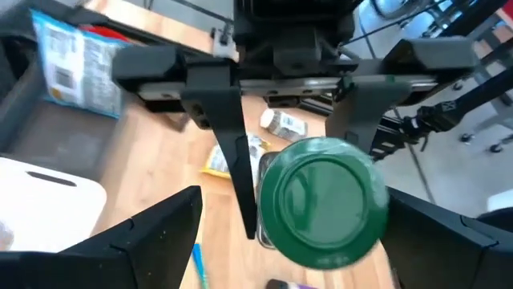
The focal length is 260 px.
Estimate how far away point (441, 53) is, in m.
0.129
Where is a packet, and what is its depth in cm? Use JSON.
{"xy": [77, 51], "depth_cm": 37.6}
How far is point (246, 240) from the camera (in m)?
0.457
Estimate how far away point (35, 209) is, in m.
0.347
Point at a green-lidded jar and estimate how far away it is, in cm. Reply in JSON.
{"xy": [323, 193], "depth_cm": 8.8}
